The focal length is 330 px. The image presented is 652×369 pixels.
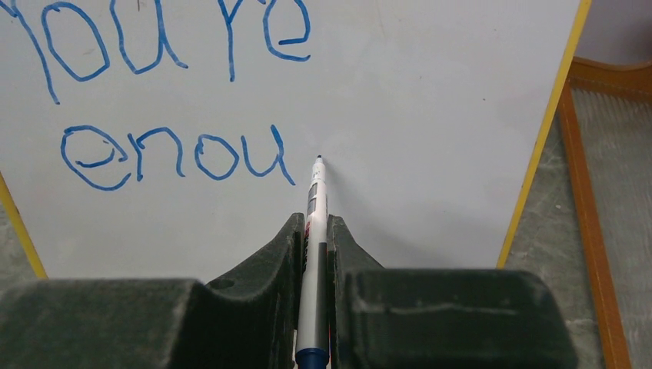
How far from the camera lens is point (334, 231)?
4.83 inches

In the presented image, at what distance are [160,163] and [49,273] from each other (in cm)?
12.0

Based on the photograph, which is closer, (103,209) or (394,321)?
(394,321)

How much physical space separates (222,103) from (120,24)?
0.206 ft

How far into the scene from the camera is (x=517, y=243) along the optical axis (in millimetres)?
349

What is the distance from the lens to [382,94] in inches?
7.84

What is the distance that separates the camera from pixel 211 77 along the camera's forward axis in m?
0.187

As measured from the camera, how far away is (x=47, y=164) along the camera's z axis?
198mm

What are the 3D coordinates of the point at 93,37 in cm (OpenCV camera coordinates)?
(-12.5, -7.6, 17.3)

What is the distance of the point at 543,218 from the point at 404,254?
21.2 cm

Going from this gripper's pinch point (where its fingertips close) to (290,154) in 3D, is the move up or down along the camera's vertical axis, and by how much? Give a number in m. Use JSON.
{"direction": "up", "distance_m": 0.037}

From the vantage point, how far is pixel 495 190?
0.235 m

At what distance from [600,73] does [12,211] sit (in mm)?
638

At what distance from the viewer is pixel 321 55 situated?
7.36 inches

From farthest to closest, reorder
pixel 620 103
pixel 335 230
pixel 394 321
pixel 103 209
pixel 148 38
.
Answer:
pixel 620 103
pixel 103 209
pixel 148 38
pixel 335 230
pixel 394 321

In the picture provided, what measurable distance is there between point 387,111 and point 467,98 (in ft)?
0.164

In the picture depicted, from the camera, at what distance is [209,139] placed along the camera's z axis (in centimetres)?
20.2

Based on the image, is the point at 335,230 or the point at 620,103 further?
the point at 620,103

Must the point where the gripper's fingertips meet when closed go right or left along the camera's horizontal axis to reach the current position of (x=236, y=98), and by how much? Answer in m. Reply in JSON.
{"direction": "left", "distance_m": 0.050}

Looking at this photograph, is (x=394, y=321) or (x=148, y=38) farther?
(x=148, y=38)

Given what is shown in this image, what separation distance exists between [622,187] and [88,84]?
0.531 metres

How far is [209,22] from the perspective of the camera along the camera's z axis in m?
0.175

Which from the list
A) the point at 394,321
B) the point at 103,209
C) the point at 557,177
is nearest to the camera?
the point at 394,321

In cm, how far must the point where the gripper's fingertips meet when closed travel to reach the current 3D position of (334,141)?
7.6

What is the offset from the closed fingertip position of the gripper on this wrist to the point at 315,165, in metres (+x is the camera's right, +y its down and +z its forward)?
(-0.004, -0.029, 0.054)

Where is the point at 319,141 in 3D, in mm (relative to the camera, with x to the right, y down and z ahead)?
(-8, -26, 209)

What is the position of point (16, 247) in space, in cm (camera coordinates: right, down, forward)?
(-27.8, 5.6, 29.1)
